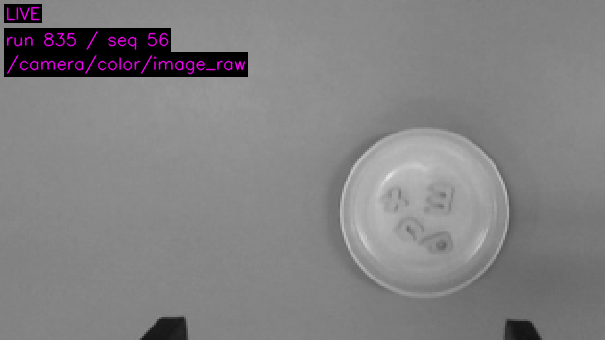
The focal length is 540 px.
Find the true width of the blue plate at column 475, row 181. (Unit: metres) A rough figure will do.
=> 0.20
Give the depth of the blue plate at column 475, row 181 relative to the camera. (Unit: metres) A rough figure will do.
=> 0.65
